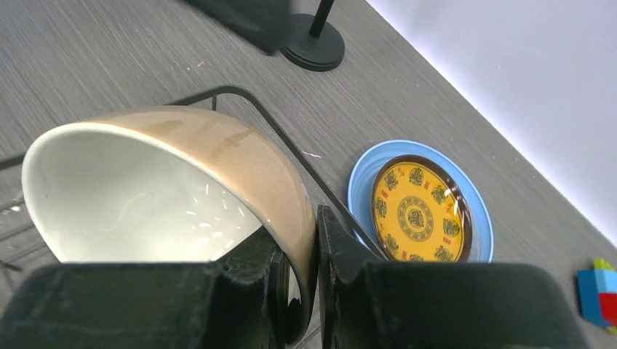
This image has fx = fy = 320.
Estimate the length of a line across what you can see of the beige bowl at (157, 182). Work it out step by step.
True size ~ 9.8 cm
Opposite edges: (25, 158), (314, 231)
Apparent size = sqrt((314 - 25)**2 + (231 - 158)**2) = 298 px
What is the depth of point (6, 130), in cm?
29.7
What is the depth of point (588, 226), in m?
0.504
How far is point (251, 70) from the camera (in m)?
0.427
